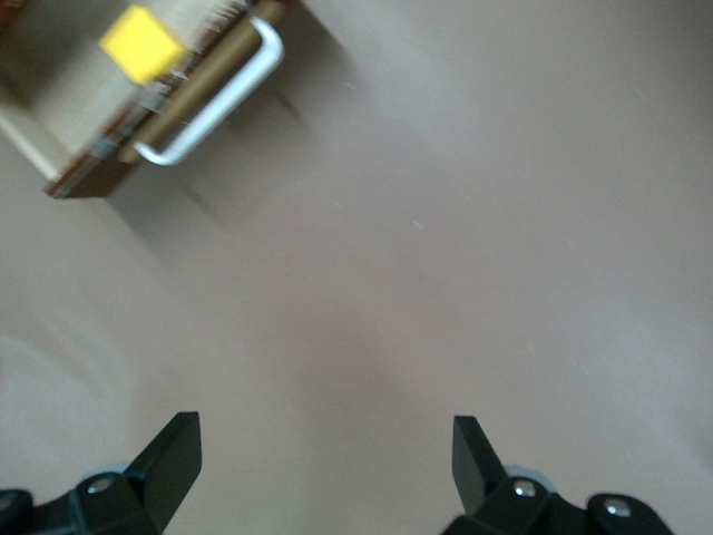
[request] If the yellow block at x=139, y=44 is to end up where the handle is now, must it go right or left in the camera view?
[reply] right
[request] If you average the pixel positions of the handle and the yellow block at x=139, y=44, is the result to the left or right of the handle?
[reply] left
